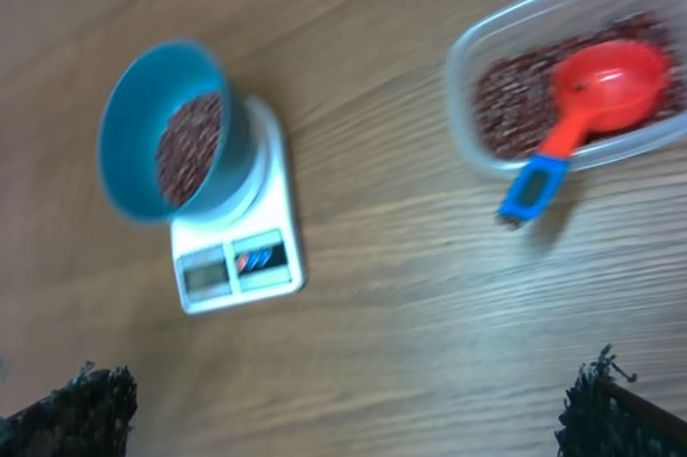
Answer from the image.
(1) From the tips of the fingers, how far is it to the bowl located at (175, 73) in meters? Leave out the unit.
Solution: 0.433
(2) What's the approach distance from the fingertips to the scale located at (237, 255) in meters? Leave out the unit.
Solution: 0.327
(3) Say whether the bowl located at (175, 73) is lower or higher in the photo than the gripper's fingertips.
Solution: higher
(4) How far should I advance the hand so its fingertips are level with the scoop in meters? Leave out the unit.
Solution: 0.248
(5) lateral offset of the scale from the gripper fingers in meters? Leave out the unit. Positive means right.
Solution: -0.120
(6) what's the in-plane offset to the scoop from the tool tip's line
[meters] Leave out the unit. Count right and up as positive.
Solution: [0.174, 0.039]
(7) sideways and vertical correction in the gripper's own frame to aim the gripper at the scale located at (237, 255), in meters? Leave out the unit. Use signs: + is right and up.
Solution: [-0.120, -0.139]
